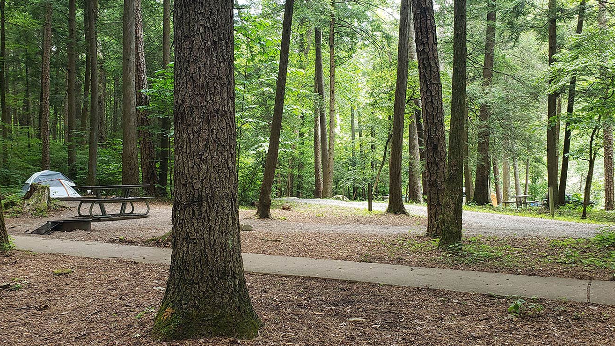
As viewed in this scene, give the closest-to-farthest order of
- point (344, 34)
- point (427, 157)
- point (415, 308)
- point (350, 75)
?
1. point (415, 308)
2. point (427, 157)
3. point (344, 34)
4. point (350, 75)

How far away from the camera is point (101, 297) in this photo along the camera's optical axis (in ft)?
13.5

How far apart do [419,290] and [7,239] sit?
6.47 meters

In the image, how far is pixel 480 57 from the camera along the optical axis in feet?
60.8

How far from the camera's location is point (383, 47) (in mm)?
15604

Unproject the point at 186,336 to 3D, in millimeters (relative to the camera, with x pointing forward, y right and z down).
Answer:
(2971, -938, 1271)

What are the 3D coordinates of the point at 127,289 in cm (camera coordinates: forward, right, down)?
(439, -206, 134)

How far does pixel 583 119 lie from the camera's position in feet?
35.1

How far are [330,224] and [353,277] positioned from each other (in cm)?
594

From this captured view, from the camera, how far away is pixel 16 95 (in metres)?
22.4

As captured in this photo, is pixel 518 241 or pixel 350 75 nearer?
pixel 518 241

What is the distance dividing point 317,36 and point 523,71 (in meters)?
11.0

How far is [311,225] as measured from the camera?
33.9 feet

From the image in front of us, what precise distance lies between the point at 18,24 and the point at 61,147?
288 inches

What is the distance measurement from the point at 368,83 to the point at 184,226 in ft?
81.2

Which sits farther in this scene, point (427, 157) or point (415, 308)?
point (427, 157)

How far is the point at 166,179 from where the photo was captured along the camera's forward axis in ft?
55.5

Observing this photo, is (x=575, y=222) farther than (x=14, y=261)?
Yes

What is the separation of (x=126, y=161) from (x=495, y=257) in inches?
501

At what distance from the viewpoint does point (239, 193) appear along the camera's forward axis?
61.8ft

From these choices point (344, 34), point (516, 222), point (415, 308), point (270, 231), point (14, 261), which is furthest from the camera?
point (344, 34)

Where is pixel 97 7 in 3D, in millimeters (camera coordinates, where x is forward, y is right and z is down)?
(21032, -11487, -9056)

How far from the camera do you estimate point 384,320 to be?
137 inches
